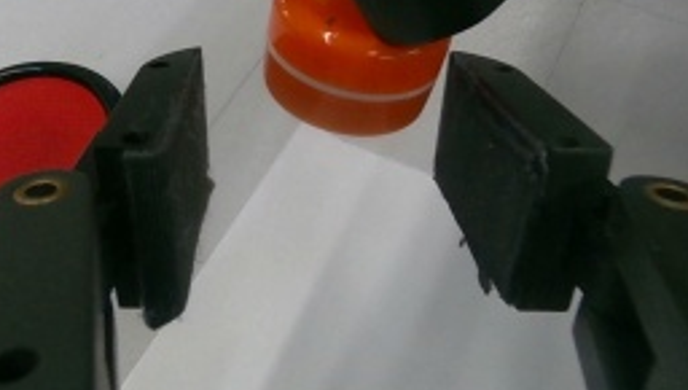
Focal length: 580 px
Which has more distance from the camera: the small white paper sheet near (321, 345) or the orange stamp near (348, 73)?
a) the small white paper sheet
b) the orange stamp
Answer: a
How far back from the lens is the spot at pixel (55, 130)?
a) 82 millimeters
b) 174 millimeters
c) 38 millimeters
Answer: b
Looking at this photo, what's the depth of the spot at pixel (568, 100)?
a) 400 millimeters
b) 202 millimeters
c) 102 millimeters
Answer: b
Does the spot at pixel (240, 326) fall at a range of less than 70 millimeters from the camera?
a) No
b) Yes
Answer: a
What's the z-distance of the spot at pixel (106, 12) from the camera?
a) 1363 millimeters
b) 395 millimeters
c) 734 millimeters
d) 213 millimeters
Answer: d
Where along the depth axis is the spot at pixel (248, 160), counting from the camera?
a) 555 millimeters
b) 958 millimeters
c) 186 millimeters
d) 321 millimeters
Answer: c
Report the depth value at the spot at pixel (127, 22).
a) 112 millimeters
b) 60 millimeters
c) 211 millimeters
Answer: c
